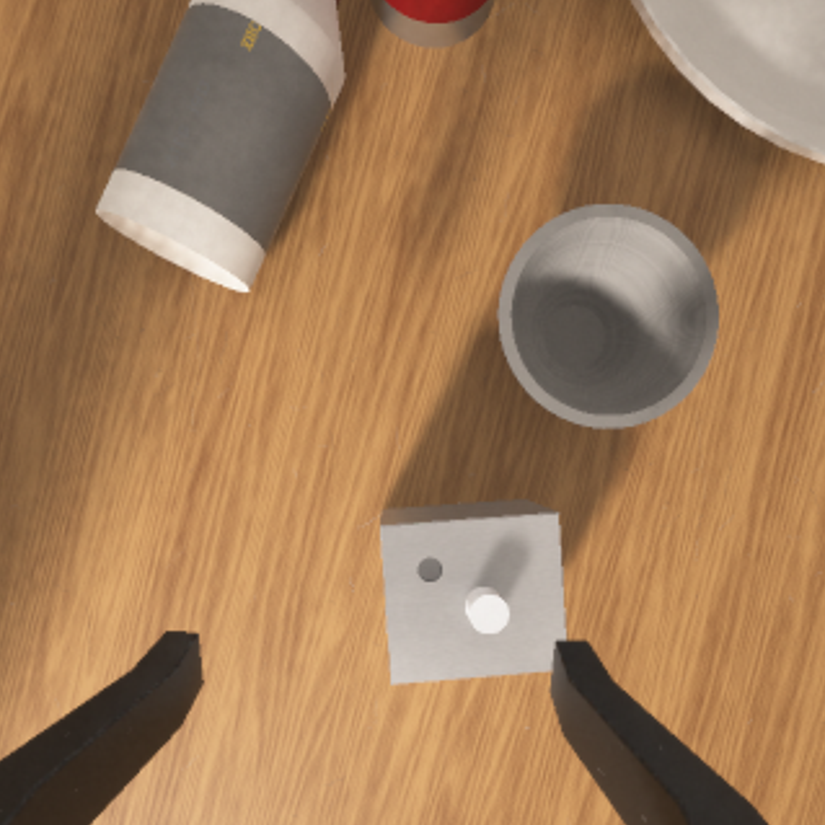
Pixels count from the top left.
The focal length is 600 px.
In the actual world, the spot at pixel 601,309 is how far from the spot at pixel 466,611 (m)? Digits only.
0.139
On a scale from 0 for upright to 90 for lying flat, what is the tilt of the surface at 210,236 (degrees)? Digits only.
51
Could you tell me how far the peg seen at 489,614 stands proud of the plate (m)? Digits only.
0.011
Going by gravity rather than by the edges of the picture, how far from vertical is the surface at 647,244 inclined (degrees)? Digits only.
25
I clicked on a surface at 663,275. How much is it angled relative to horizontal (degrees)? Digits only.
63
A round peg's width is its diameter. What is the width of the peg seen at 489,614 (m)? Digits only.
0.013
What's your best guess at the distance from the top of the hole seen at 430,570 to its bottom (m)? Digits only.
0.005
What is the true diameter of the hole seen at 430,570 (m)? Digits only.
0.009
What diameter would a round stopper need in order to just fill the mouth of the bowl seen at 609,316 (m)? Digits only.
0.071
